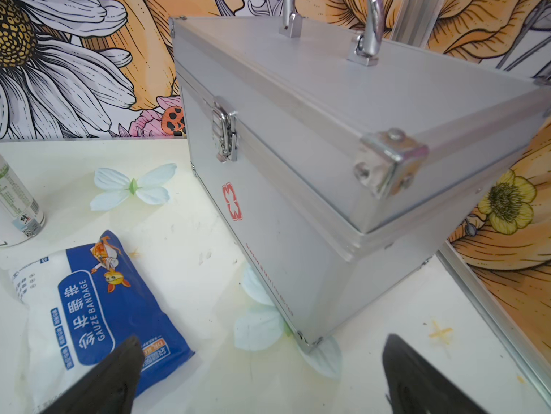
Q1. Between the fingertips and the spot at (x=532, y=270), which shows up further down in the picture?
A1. the fingertips

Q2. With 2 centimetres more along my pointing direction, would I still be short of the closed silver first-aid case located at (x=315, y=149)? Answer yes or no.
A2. yes

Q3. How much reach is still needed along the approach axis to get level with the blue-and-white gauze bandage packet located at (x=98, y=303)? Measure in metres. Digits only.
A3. 0.061

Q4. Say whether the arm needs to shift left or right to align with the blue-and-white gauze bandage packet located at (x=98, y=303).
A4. left

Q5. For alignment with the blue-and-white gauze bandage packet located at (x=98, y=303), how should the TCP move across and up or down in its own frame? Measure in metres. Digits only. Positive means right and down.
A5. (-0.116, 0.046)

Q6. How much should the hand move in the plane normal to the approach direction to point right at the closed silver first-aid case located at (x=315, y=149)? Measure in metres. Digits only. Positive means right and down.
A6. (0.022, -0.062)

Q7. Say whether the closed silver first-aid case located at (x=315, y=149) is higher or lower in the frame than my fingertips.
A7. higher

